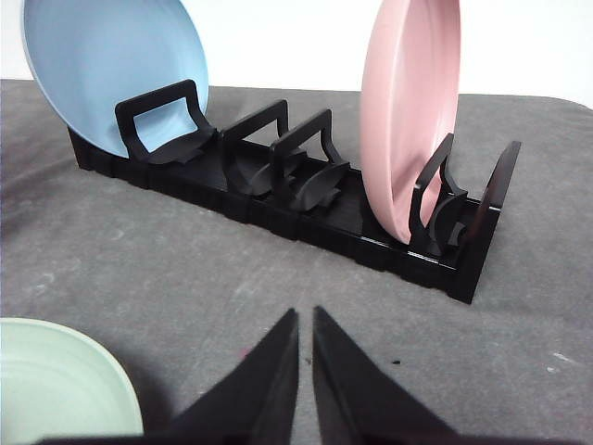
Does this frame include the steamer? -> No
Tell me how far it is between pixel (178, 289) and pixel (150, 65). I need it in inches. Tell me briefly. -> About 11.0 inches apart.
At which pixel can you see an upright pink plate, and how far away, in inches? -> (407, 111), 13.5 inches
Point to the black dish rack. -> (306, 209)
How far does pixel (503, 246) lie from the point of view of this shot? I need it in inches. Answer in a sentence. -> It's 13.8 inches away.
Tell me the distance from the viewpoint to the green plate @ (55, 389). I need it in inches. Answer in a sentence. -> That's 8.5 inches.
Where in the image can you see an upright blue plate? -> (111, 65)
